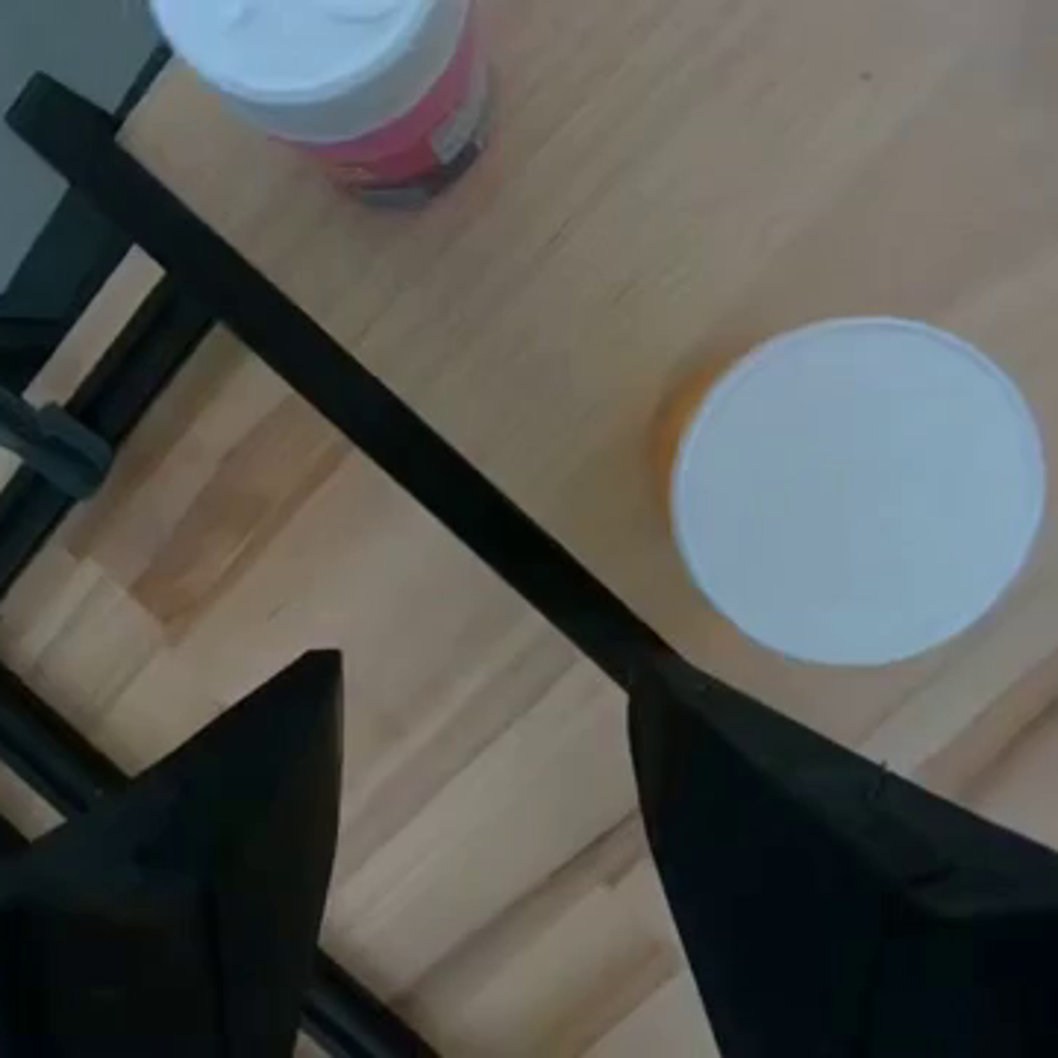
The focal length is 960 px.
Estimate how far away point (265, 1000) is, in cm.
7.2
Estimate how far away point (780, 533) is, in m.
0.123
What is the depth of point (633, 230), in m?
0.181
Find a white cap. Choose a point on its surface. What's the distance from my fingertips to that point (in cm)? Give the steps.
Where the fingertips would meet: at (503, 704), depth ≈ 11.0 cm
White cap: at (856, 480), depth ≈ 12.0 cm
Forward = object depth - fingertip depth = 12.0 - 11.0 = 1.0 cm
Right of the fingertips ≈ 4.6 cm
Down from the fingertips ≈ -2.6 cm
Distance = √(forward² + right² + down²) = √(1.0² + 4.6² + (-2.6)²) = 5.4 cm
